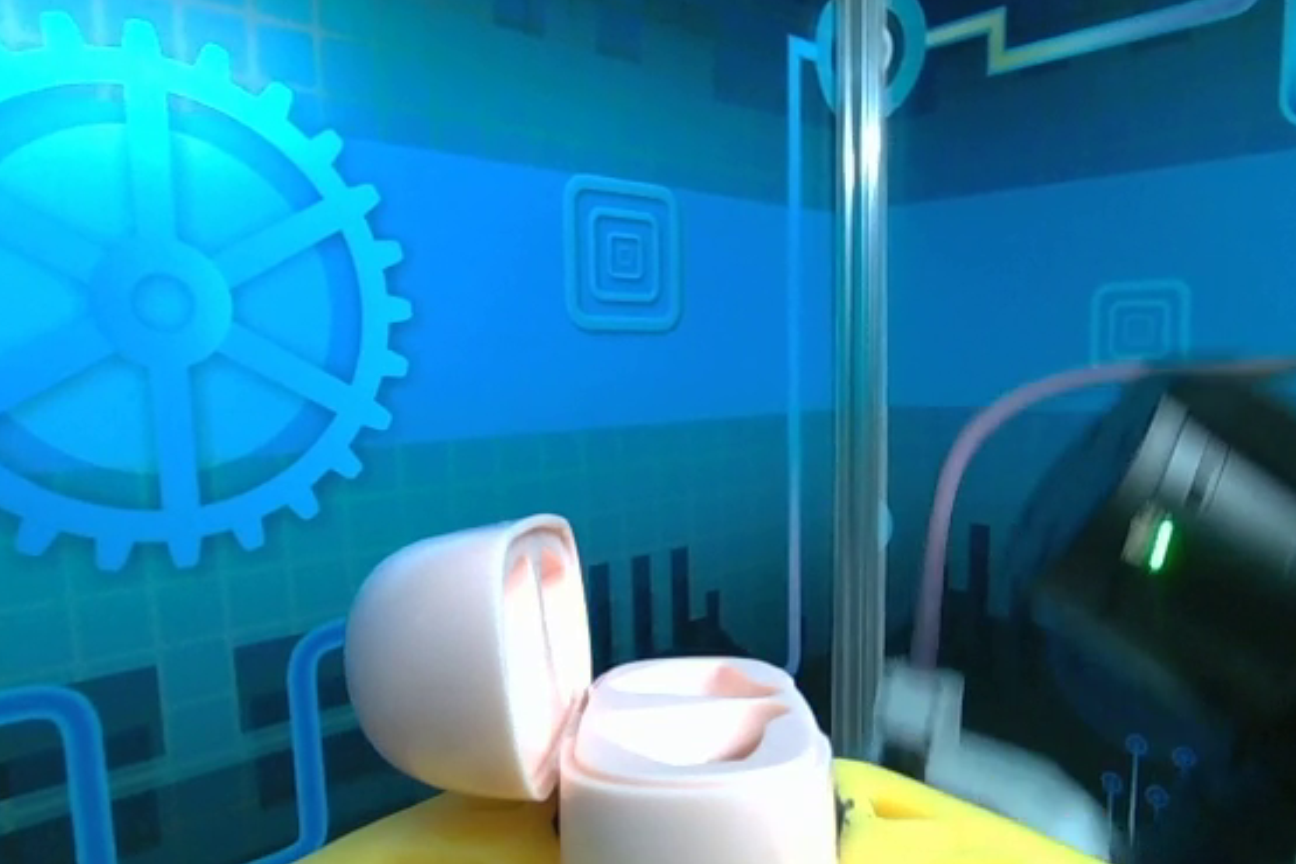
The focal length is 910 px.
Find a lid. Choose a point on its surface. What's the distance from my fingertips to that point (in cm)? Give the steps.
Where the fingertips would meet: pixel (703, 813), depth ≈ 9.3 cm
Lid: pixel (465, 645), depth ≈ 6.9 cm
Forward = object depth - fingertip depth = 6.9 - 9.3 = -2.4 cm
Right of the fingertips ≈ -1.8 cm
Down from the fingertips ≈ -2.2 cm
Distance = √(forward² + right² + down²) = √((-2.4)² + (-1.8)² + (-2.2)²) = 3.7 cm
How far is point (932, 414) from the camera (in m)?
0.86
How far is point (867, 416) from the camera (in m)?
0.89
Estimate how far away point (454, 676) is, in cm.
6.8
